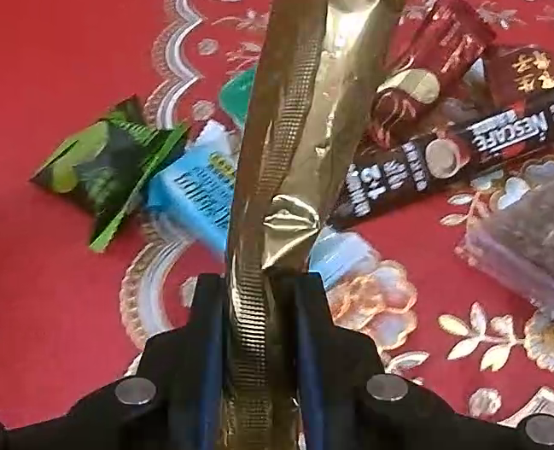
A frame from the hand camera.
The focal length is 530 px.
measured depth of the green packet at column 108, row 164 = 192mm
distance the long gold packet at column 317, row 113 to the dark Nescafe stick at column 462, row 154 = 115mm
foreground pick, the dark Nescafe stick at column 462, row 154 vs the red tablecloth at column 37, row 43 = the dark Nescafe stick
the blue packet at column 199, row 198 depth from viewpoint = 192mm
the long gold packet at column 317, row 113 distance to camera = 116mm
measured depth of point column 101, row 422 = 75mm
true distance the red tablecloth at column 37, row 43 to point column 169, row 21 = 79mm
less depth (point column 169, row 21 vs point column 6, row 224) = point column 6, row 224
